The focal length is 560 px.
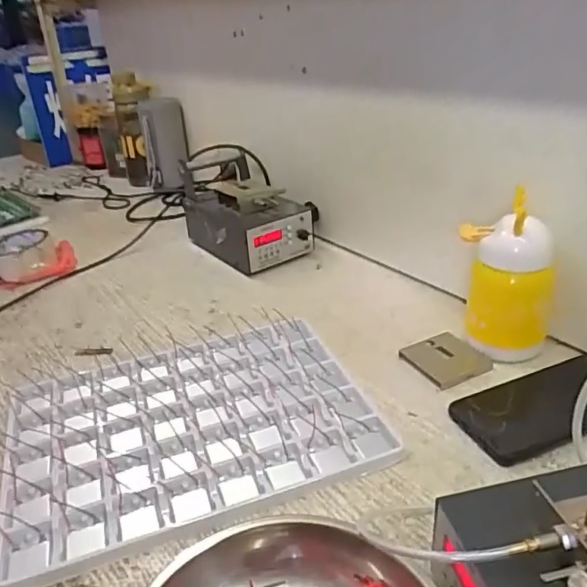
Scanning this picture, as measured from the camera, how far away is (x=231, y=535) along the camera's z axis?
0.374m

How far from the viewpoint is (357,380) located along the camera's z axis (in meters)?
0.544

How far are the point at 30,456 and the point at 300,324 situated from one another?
0.299 metres

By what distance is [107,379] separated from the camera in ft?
1.850

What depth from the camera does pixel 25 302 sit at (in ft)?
2.375

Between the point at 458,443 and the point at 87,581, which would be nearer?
the point at 87,581

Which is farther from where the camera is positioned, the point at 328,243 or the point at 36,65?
the point at 36,65

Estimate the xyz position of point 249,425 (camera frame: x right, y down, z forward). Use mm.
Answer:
(-39, 116, 495)

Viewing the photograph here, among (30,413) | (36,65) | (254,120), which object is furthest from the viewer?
(36,65)

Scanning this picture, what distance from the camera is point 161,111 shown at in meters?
1.028

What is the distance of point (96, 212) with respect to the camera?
40.75 inches

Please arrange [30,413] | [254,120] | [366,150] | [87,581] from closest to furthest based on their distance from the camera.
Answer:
1. [87,581]
2. [30,413]
3. [366,150]
4. [254,120]

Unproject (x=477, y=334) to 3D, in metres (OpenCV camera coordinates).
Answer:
(0.183, 0.040, 0.560)

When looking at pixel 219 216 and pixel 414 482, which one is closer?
pixel 414 482

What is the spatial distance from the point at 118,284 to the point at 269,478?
0.418 m

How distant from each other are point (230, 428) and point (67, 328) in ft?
0.944

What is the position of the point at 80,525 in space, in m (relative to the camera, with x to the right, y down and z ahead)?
(-0.158, 0.172, 0.413)

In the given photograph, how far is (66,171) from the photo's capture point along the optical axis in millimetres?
1279

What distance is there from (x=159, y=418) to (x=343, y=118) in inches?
18.29

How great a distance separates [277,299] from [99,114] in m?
0.745

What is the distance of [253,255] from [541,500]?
49.9cm

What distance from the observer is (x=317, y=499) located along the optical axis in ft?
1.393

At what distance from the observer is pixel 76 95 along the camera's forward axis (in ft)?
4.049
